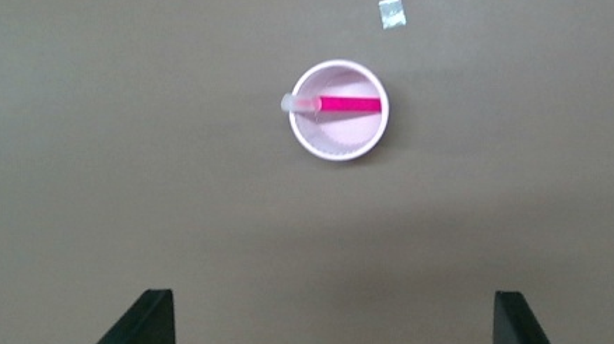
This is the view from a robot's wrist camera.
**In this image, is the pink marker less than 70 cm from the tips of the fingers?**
yes

